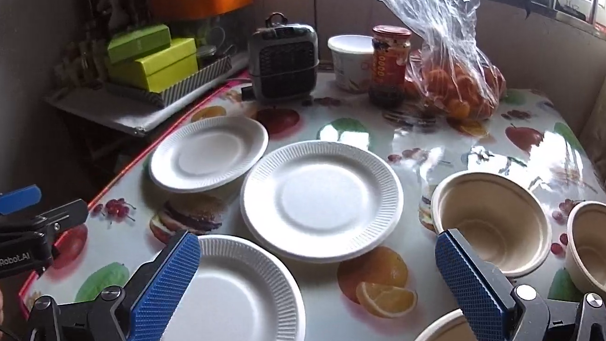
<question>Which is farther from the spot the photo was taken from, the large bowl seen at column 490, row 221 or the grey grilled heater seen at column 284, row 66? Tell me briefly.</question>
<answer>The grey grilled heater is further away.</answer>
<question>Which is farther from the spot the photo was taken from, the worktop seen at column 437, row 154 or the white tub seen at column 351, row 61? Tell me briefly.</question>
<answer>The white tub is further away.</answer>
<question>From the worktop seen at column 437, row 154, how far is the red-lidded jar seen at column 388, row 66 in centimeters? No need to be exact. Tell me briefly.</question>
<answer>It comes to 17cm.</answer>
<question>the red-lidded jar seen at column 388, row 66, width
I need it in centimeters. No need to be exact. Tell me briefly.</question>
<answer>The red-lidded jar seen at column 388, row 66: about 6cm.</answer>
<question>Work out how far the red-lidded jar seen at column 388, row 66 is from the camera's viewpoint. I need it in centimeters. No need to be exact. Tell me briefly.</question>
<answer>The camera is 44cm from the red-lidded jar seen at column 388, row 66.</answer>
